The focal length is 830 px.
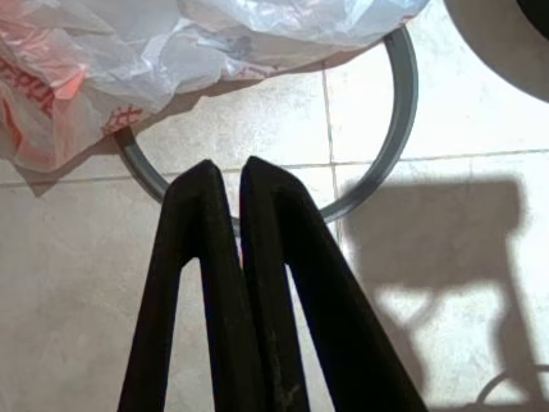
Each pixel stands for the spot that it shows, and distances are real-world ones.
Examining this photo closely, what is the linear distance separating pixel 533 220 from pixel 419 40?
0.178 metres

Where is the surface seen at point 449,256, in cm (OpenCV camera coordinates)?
(13.9, 4.2, 71.2)

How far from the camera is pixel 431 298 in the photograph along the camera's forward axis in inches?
27.75

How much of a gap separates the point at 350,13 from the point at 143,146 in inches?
7.60

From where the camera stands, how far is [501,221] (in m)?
0.722

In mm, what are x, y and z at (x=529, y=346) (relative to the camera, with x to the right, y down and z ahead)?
(202, 114, 711)

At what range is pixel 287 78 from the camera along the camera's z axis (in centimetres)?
71.4

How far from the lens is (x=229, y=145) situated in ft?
2.292

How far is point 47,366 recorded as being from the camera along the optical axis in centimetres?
64.7

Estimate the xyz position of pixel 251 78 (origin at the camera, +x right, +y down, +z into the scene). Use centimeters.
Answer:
(-2.2, -10.4, 68.9)

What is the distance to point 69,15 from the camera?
45.7cm

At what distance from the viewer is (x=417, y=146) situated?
72.2cm

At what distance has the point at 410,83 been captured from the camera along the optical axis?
28.69 inches

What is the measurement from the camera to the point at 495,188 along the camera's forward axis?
28.57 inches
